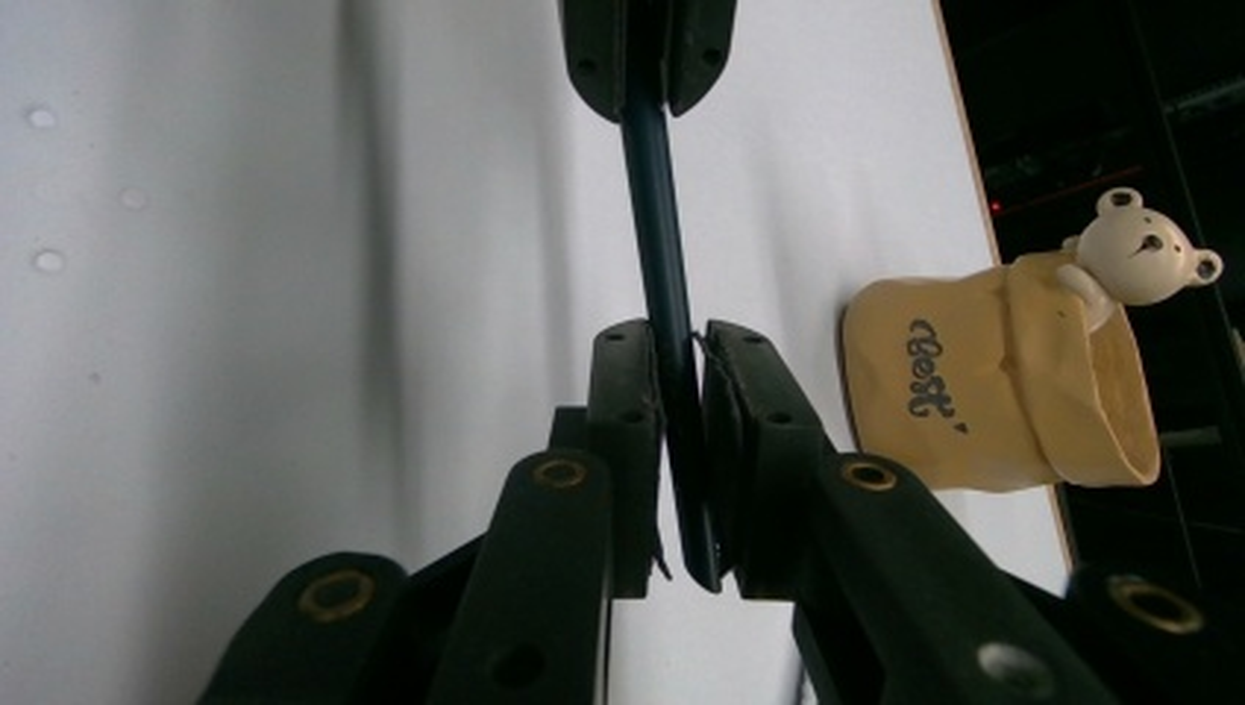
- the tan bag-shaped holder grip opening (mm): 69
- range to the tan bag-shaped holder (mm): 192
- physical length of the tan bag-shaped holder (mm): 99
